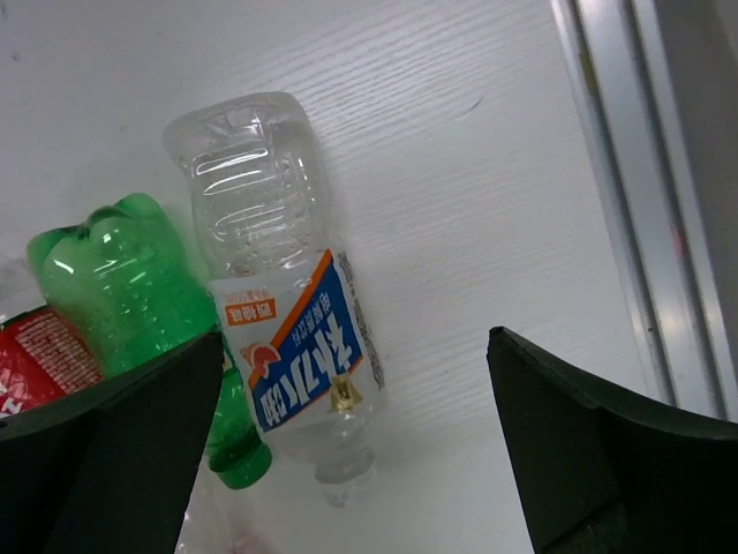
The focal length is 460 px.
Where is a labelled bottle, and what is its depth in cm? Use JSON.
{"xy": [293, 323], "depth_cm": 18.7}
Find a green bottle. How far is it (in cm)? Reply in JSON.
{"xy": [113, 271], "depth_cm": 19.1}
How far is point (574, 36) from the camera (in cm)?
23.6
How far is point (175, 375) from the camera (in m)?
0.113
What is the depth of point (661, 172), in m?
0.255
